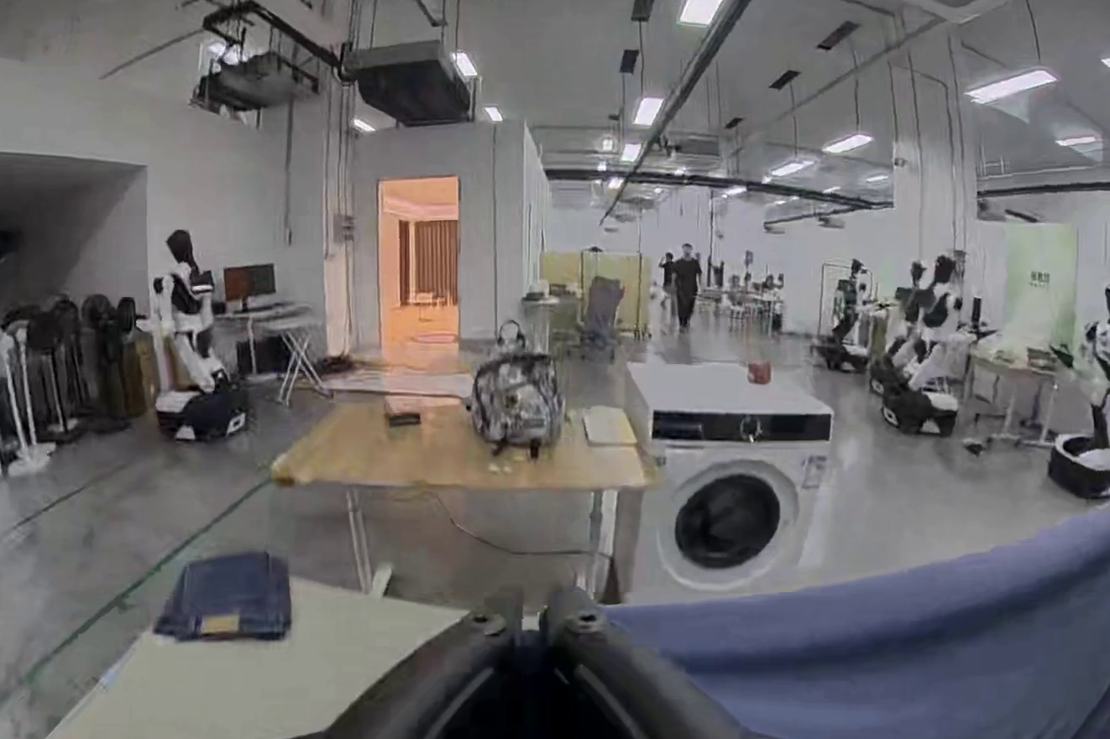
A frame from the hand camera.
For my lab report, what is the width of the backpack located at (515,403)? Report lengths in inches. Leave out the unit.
11.7
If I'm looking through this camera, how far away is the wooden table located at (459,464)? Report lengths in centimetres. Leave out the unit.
121.1
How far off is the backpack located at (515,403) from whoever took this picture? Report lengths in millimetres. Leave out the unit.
1281
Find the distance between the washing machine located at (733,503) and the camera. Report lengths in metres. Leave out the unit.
1.371
